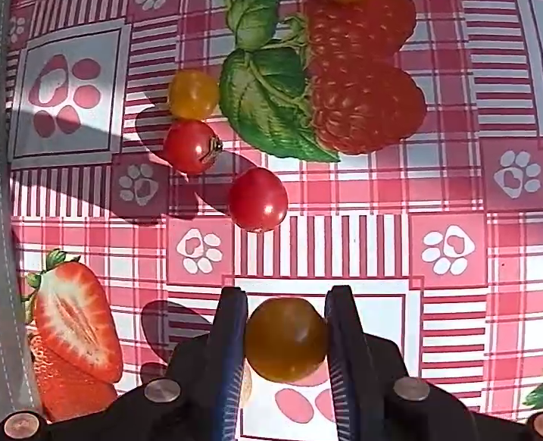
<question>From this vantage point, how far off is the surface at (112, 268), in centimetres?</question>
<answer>Its depth is about 20.3 centimetres.</answer>
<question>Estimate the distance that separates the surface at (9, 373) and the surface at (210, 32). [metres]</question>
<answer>They're about 0.185 metres apart.</answer>
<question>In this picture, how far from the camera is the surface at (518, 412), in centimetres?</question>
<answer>It's about 15.8 centimetres away.</answer>
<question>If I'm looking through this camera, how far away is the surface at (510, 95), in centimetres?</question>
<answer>16.5 centimetres, roughly.</answer>
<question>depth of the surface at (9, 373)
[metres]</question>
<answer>0.187 metres, roughly.</answer>
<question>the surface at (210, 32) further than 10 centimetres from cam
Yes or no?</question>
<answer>Yes.</answer>
